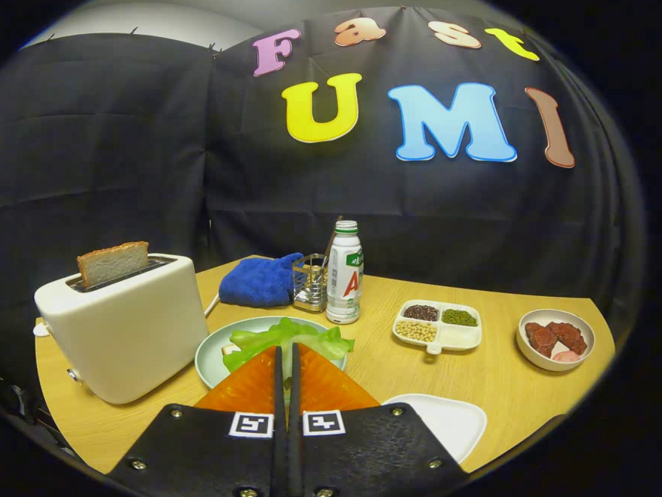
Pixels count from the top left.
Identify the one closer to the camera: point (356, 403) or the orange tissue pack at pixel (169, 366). No orange tissue pack in view, so I can't say.
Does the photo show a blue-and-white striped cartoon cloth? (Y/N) N.
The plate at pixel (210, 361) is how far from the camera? Around 28 centimetres.
